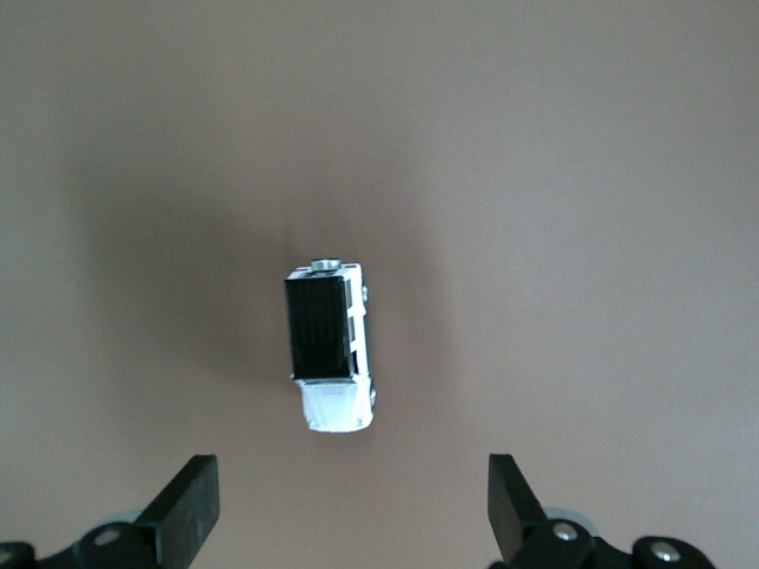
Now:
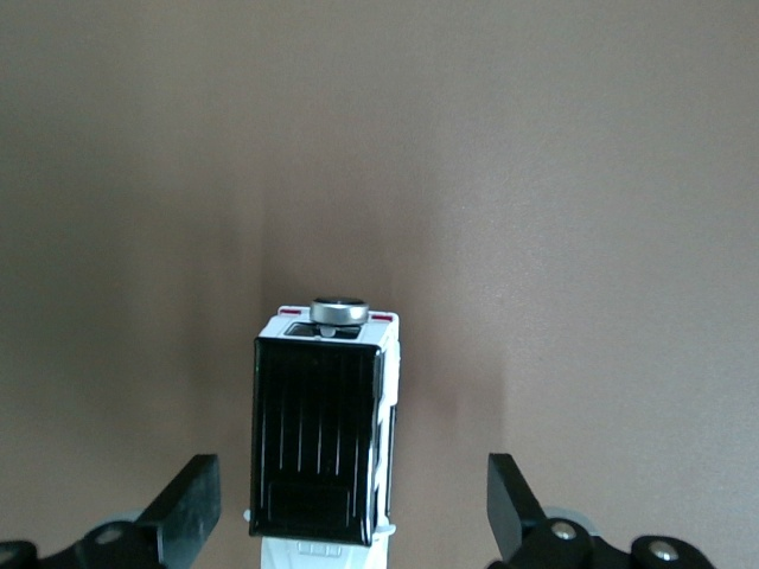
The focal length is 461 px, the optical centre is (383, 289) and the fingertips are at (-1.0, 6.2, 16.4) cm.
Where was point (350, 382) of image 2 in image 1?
[331, 296]
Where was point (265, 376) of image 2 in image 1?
[290, 298]
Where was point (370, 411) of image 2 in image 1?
[342, 306]
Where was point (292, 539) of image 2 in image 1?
[316, 384]
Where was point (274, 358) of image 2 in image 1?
[293, 288]
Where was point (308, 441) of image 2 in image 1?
[315, 326]
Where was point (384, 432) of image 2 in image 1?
[358, 324]
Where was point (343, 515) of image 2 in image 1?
[336, 361]
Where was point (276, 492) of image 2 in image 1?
[304, 354]
